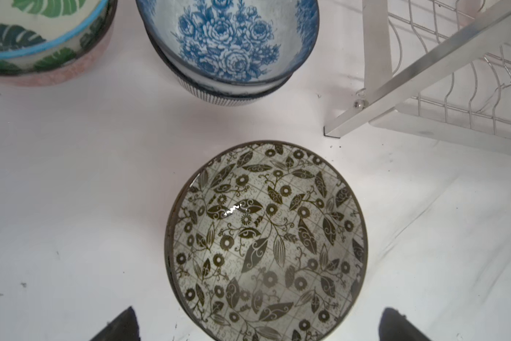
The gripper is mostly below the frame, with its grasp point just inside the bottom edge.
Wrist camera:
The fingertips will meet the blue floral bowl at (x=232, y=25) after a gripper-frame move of 22 mm left, 105 mm up and 174 mm forward.
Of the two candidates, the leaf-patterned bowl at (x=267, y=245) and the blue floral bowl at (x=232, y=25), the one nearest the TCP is the leaf-patterned bowl.
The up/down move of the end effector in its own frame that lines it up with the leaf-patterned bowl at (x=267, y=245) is 36 mm down.
